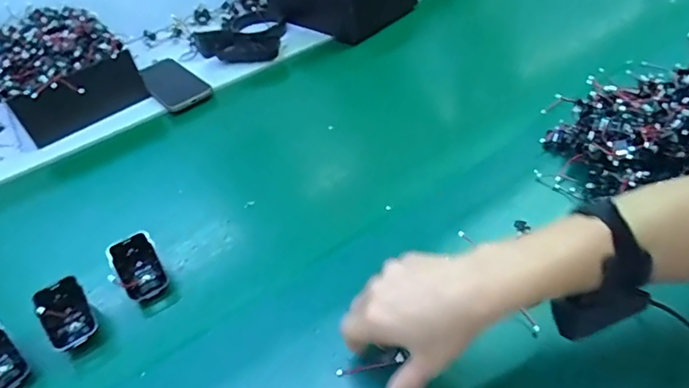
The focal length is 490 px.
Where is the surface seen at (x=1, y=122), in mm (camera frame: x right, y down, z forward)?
(-543, -114, 769)

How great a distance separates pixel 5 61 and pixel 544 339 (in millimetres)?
798

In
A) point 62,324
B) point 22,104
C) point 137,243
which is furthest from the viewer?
point 22,104

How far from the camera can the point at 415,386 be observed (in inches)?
14.35

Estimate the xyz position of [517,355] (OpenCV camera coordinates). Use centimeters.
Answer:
(15.5, 14.5, 43.6)

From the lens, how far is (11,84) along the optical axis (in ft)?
2.204

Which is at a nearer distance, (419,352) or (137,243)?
(419,352)

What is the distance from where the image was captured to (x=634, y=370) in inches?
16.55

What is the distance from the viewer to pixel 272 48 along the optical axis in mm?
823

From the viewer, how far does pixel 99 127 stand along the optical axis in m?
0.736

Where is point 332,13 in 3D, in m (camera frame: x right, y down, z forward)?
(-0.021, -0.309, 0.831)

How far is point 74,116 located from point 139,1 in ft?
1.436

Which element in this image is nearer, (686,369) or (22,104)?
(686,369)

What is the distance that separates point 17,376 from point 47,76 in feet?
1.365

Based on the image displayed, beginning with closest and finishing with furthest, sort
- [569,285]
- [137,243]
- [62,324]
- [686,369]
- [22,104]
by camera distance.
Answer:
[569,285], [686,369], [62,324], [137,243], [22,104]

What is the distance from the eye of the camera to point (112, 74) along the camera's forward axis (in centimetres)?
70.0

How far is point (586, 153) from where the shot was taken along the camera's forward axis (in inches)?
21.57

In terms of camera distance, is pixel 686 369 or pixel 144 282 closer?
pixel 686 369

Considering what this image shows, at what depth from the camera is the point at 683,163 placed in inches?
20.37

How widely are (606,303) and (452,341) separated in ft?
0.414

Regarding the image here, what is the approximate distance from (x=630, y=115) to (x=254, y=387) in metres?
0.485

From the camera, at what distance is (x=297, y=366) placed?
43.4 cm

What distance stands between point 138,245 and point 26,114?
0.305 metres
